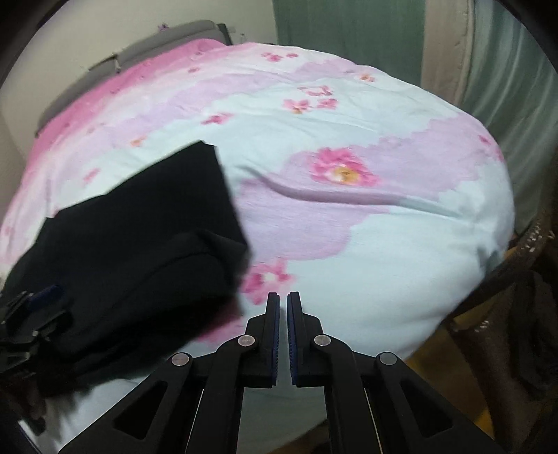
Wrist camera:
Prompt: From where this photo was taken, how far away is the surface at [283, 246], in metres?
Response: 0.19

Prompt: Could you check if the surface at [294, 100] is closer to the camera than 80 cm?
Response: Yep.

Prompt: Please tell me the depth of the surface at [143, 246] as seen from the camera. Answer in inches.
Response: 6

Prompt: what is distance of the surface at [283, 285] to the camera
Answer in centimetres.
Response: 16

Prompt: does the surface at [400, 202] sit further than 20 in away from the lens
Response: Nope.

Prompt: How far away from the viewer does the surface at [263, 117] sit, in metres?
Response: 0.30

